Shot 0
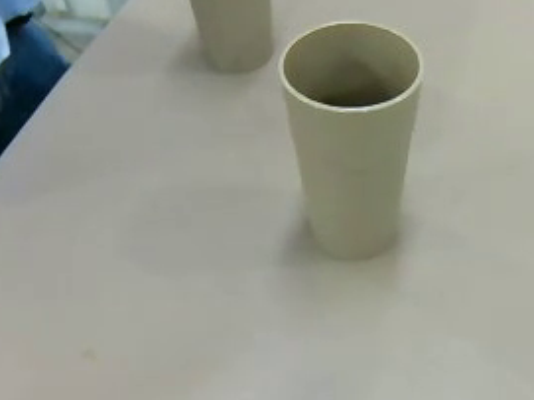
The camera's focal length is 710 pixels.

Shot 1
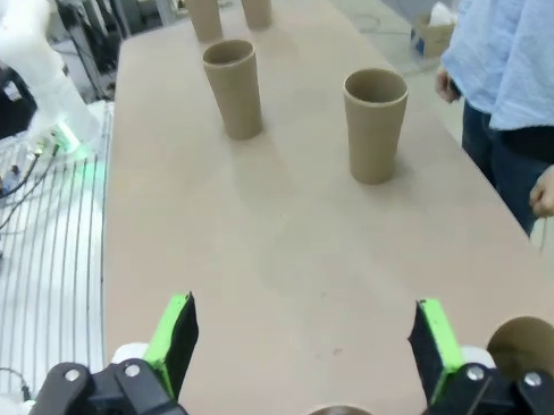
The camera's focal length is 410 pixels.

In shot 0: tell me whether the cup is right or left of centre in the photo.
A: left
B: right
B
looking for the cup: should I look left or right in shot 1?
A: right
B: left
A
